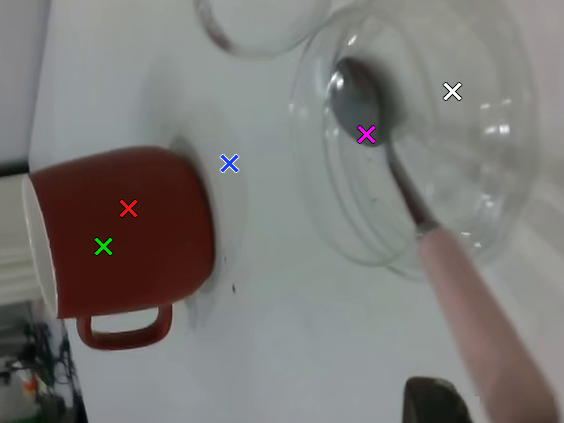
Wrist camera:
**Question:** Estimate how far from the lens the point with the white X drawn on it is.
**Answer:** 20.3 cm

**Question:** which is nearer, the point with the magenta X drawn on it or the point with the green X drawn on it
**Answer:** the point with the magenta X drawn on it

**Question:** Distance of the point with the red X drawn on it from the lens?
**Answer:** 35.8 cm

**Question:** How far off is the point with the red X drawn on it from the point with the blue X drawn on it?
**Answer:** 5.8 cm

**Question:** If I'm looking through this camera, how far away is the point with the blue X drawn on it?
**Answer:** 34.9 cm

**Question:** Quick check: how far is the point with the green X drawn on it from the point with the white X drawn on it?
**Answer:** 20.7 cm

